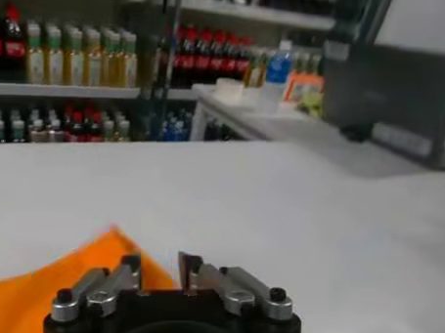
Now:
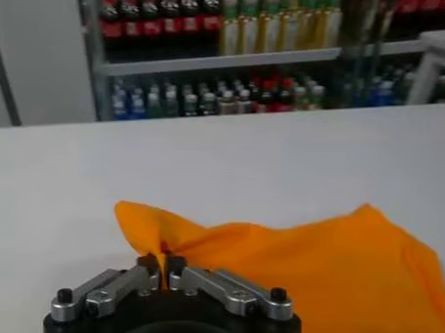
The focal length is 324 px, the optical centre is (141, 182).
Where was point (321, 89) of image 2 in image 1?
[127, 124]
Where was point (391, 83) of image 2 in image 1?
[182, 123]
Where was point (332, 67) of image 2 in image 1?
[135, 105]
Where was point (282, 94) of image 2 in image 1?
[92, 126]
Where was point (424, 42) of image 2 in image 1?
[195, 92]
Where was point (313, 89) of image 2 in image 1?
[120, 123]
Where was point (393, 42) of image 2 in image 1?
[175, 89]
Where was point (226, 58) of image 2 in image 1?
[33, 86]
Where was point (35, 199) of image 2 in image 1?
out of view
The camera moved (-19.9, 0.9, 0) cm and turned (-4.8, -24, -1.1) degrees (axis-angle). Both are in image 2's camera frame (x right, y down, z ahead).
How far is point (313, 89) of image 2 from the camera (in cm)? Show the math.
In image 1: (120, 123)
Lens distortion: small
With the camera's turn undone = (120, 123) rotated by (4.8, 24, 1.1) degrees = (263, 90)
Parallax in x = 263 - 313 = -50 px
Pixels from centre = 263 - 141 = 122 px
Depth = (focal length * move right - pixels from centre * move ahead) / parallax = (324 * (-19.9) - 122 * 0) / (-50) = (-6447.6 - 0) / (-50) = -6447.6 / (-50) = 129.0 cm
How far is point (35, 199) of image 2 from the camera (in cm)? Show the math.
In image 1: out of view, so can't triangulate
Depth: about 43.1 cm
